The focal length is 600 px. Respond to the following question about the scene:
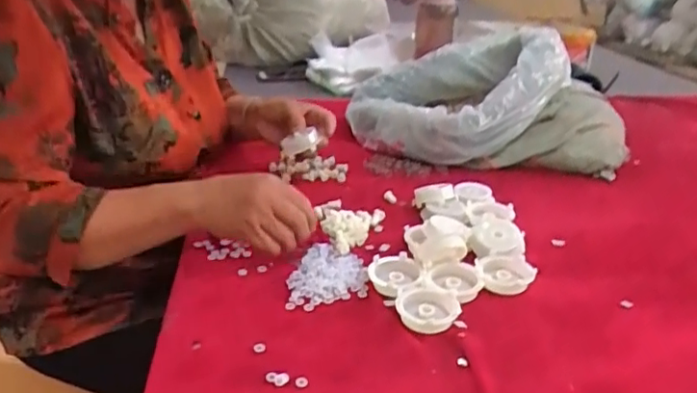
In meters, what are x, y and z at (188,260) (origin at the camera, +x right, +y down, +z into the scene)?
(-0.172, 0.069, 0.640)

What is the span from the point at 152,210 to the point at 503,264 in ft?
1.19

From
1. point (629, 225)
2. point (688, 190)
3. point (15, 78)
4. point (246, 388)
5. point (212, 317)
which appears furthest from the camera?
point (688, 190)

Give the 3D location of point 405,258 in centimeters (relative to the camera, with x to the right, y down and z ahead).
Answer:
(6.0, 6.5, 62.6)

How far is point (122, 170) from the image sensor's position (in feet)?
2.30

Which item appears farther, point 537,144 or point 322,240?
point 537,144

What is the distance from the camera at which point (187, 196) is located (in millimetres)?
599

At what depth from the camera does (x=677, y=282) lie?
2.078 feet

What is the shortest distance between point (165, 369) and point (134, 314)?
258 millimetres

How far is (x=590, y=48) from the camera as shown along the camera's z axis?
1528 millimetres

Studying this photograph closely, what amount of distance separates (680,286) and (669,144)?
418mm

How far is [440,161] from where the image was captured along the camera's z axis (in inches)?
33.79

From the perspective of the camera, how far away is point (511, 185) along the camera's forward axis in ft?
2.68

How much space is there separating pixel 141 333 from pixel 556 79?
694 millimetres

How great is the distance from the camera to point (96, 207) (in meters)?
0.59

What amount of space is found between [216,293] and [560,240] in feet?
1.30

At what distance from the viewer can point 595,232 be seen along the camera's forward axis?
0.73 metres

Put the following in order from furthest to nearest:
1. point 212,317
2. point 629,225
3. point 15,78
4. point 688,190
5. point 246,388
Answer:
point 688,190 > point 629,225 > point 15,78 > point 212,317 > point 246,388

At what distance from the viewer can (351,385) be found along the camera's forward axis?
48.7 centimetres

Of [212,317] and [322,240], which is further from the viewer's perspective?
[322,240]

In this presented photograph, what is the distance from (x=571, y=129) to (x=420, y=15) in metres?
0.43

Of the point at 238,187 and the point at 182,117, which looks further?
the point at 182,117

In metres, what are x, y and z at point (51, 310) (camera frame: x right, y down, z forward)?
(-0.381, 0.146, 0.764)
